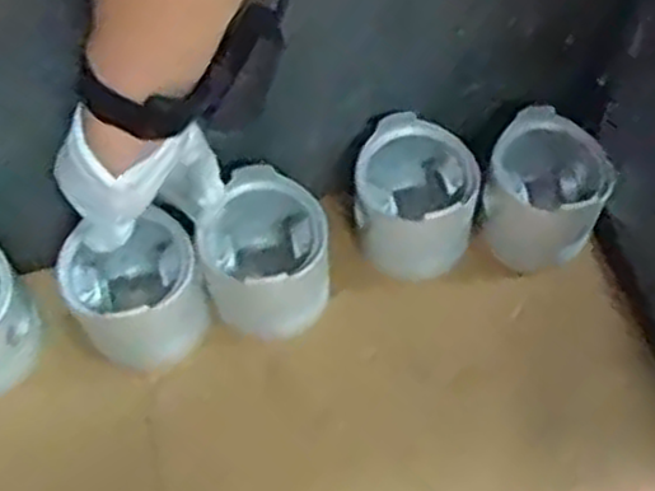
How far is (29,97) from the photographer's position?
0.56m

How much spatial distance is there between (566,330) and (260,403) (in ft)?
0.71

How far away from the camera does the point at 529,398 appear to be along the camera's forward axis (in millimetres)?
625

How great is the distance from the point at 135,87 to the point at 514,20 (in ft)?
0.87

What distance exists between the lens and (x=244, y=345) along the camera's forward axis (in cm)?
66.9

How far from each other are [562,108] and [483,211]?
9.2cm

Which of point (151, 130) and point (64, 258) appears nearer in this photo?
point (151, 130)

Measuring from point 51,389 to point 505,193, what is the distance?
349mm

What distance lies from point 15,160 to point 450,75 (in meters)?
0.29

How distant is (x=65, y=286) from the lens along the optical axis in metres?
0.61

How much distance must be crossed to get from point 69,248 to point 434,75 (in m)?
0.27

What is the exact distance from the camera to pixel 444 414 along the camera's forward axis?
0.63 metres

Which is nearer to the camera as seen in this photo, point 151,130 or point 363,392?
point 151,130

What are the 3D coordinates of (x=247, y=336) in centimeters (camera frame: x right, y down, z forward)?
(-5.5, 6.3, 67.1)

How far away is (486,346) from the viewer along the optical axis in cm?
64.9

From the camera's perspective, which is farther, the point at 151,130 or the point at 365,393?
the point at 365,393

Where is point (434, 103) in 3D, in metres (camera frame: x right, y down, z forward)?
(0.076, -0.101, 0.650)

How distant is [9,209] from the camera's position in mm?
631

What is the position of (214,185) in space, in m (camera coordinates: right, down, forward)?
(-0.069, -0.038, 0.584)

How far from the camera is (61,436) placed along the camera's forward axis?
2.196ft

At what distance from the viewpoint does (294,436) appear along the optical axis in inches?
25.06
